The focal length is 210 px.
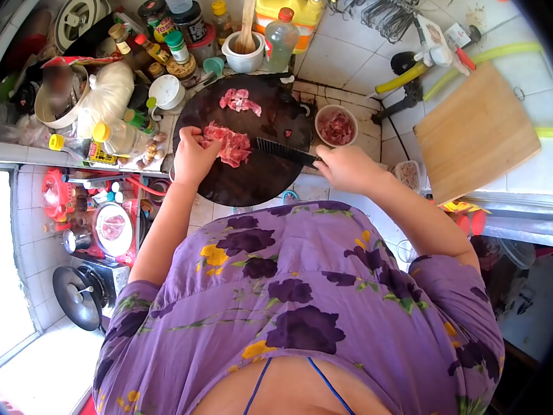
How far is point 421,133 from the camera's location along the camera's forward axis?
1.495 ft

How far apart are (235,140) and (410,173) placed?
0.513 metres

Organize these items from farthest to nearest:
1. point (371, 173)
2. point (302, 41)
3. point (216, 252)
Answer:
point (302, 41), point (371, 173), point (216, 252)

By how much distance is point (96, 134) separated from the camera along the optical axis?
30.3cm

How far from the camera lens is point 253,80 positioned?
49.5cm

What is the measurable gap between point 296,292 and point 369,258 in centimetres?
9.0

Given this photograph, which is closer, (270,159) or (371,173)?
(371,173)

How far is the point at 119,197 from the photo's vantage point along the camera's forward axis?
2.164ft

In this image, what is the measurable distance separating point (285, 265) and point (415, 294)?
0.147 meters

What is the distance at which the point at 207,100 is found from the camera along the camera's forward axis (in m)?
0.438

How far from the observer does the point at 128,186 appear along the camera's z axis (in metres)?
0.736

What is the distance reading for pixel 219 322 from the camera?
0.173 m

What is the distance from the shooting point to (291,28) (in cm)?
33.1

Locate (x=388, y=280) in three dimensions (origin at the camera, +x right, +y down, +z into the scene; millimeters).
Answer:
(119, 76, 193)

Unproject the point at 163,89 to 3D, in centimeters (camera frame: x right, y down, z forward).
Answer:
(-24.9, -26.8, 37.7)

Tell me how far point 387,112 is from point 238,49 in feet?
2.041

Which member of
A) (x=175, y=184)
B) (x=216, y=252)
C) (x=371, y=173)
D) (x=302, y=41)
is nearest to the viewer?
(x=216, y=252)

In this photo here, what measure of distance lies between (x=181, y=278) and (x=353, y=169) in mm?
291

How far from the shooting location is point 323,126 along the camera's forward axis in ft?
2.474

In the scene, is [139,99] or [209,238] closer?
[209,238]

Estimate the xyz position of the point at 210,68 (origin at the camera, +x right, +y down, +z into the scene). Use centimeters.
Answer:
(-16.6, -37.0, 45.6)

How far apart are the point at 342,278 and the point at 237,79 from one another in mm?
523
